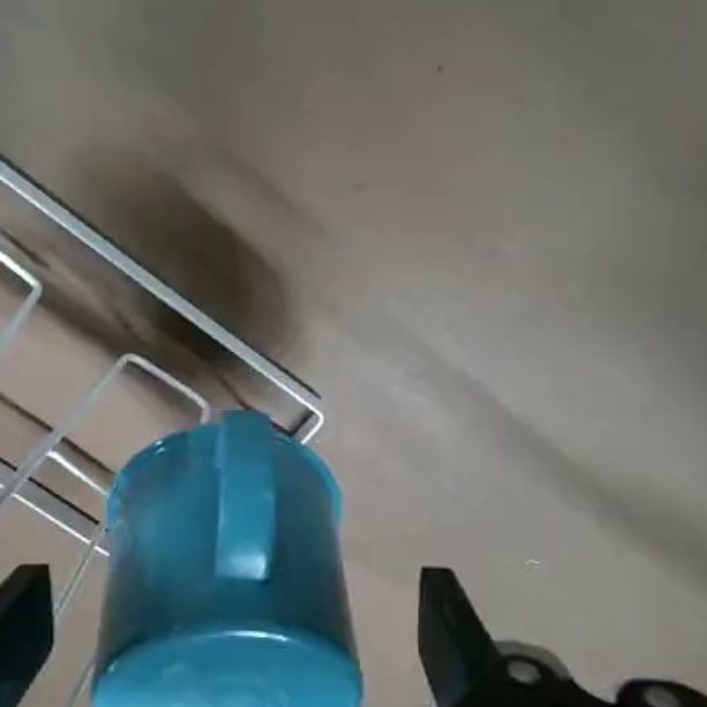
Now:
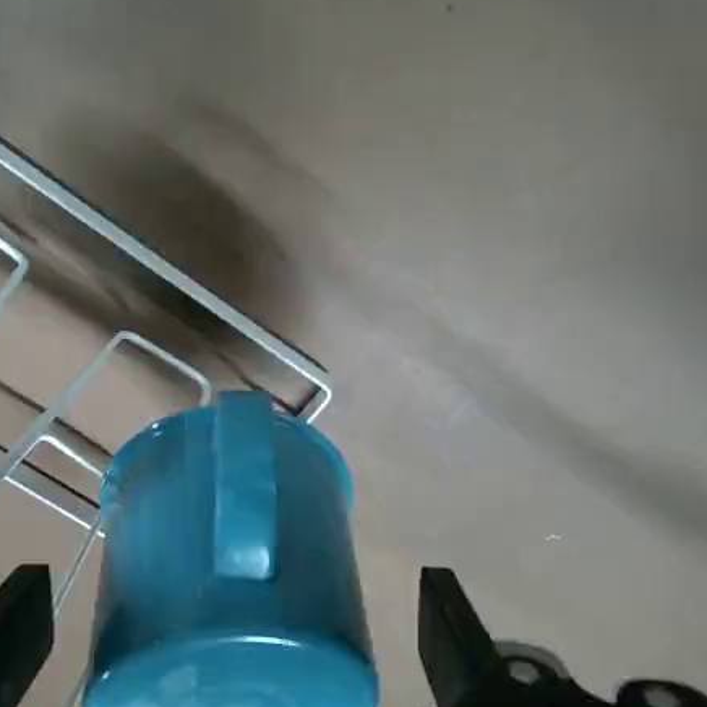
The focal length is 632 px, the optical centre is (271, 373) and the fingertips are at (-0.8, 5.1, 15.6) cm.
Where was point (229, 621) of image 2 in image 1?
[228, 616]
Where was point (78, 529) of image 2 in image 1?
[78, 543]
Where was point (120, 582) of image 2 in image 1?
[127, 583]
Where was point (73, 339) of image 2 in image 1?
[81, 361]
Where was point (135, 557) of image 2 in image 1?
[140, 560]
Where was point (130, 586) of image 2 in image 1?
[136, 585]
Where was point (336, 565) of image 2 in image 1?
[325, 572]
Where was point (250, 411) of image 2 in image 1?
[250, 428]
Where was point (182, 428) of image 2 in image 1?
[185, 444]
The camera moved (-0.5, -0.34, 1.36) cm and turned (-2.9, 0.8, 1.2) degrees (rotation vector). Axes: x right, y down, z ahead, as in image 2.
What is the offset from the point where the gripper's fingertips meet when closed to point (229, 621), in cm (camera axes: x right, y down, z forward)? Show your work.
In image 1: (228, 616)
Lens distortion: small
Without the rotation = (228, 616) rotated by (2.9, -0.8, -1.2) degrees = (225, 581)
Parallax in y = 581 − 621 = -40 px
Pixels from centre = 581 − 373 = 208 px
Depth = (focal length × move down − pixels from centre × move ahead) ÷ parallax = (632 × (-0.34) − 208 × 1.36) ÷ (-40) = (-214.88 − 282.88) ÷ (-40) = -497.76 ÷ (-40) = 12.4 cm
Right of the camera = (x − centre x) × depth ÷ focal length = (229 − 271) × 12.4 ÷ 632 = -0.8 cm
Down from the camera = (y − centre y) × depth ÷ focal length = (621 − 373) × 12.4 ÷ 632 = 4.9 cm
From the fingertips = (right, down, depth) − fingertips = (-0.8, 4.9, 12.4) − (-0.8, 5.1, 15.6) = (0.0, -0.2, -3.2) cm
If I closed now, would that point be between the fingertips? maybe
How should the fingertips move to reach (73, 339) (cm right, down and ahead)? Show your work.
In image 1: (81, 361)
Lens distortion: small
Without the rotation = (81, 361) rotated by (2.9, -0.8, -1.2) degrees = (70, 333)
Parallax in y = 333 − 339 = -6 px, too small to triangulate
Depth ≈ 28.1 cm
Right of the camera = (x − centre x) × depth ÷ focal length = (73 − 271) × 28.1 ÷ 632 = -8.8 cm
Down from the camera = (y − centre y) × depth ÷ focal length = (339 − 373) × 28.1 ÷ 632 = -1.5 cm
From the fingertips = (right, down, depth) − fingertips = (-8.8, -1.5, 28.1) − (-0.8, 5.1, 15.6) = (-8.0, -6.6, 12.5) cm
If I closed now, would that point be between the fingertips? no
